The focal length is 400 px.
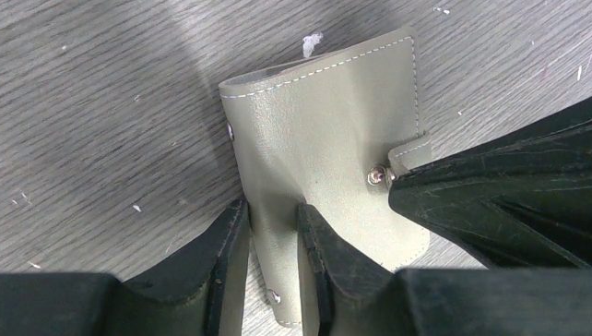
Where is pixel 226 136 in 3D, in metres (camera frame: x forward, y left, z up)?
(0.138, 0.025, 0.011)

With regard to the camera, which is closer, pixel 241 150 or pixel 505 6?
pixel 241 150

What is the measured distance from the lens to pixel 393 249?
7.17 inches

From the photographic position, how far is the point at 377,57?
0.142 metres

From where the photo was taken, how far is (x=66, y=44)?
0.106 m

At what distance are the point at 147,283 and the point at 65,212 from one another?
0.209 feet

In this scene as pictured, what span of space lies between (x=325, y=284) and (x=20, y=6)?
0.102m

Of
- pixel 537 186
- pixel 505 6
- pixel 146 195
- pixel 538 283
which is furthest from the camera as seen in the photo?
pixel 505 6

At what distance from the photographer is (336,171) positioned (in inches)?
5.88

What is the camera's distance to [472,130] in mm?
206

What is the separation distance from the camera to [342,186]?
0.504ft

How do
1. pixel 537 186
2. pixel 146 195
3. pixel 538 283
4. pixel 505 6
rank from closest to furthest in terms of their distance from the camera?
pixel 538 283 < pixel 537 186 < pixel 146 195 < pixel 505 6

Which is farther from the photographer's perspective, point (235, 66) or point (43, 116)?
point (235, 66)

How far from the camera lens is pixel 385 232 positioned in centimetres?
17.6

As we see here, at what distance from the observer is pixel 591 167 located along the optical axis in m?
0.090

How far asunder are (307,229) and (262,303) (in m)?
0.073

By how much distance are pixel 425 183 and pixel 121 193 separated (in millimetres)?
99

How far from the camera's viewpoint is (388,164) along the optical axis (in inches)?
6.39

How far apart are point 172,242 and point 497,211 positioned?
10.6cm

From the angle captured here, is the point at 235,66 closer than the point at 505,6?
Yes

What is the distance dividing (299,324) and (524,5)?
0.599 ft

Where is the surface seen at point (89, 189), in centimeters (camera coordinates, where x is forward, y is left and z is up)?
(12.1, 6.4, -0.7)

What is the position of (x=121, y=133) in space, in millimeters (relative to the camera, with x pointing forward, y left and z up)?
(120, 54, 11)
